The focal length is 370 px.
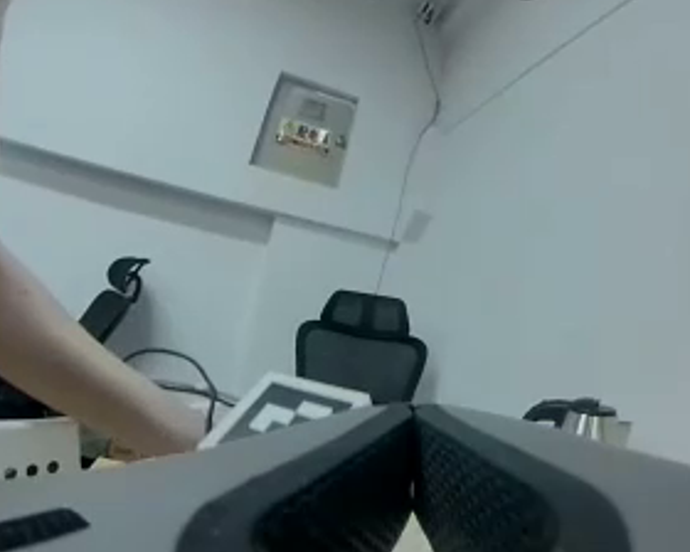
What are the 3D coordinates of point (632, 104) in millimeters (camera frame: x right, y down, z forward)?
(776, -456, 764)

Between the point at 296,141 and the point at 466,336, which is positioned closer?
the point at 466,336

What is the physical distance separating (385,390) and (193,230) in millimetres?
1197

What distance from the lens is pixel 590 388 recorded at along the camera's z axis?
81.4 centimetres

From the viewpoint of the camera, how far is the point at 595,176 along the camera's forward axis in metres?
0.888

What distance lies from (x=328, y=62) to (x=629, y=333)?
2009 mm

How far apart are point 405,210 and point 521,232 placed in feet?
3.023

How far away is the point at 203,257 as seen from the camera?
1845 millimetres

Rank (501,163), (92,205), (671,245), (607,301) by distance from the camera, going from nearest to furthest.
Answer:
(671,245)
(607,301)
(501,163)
(92,205)

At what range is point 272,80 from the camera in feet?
6.160

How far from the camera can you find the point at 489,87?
4.965 ft

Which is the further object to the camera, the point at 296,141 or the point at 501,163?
the point at 296,141

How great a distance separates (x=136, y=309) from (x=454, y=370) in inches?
58.94

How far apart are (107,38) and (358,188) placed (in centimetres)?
162.8

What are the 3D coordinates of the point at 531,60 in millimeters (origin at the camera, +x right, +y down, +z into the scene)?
(737, -867, 1228)

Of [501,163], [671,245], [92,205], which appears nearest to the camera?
[671,245]

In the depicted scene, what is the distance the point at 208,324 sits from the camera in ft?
6.075

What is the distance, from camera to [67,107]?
161.0 cm

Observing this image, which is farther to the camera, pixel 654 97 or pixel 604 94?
pixel 604 94

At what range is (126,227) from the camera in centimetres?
174.9

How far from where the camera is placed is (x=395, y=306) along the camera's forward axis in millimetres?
1508

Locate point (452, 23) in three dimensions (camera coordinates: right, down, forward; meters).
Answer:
(0.674, -1.672, 2.058)

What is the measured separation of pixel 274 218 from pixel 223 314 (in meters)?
0.550
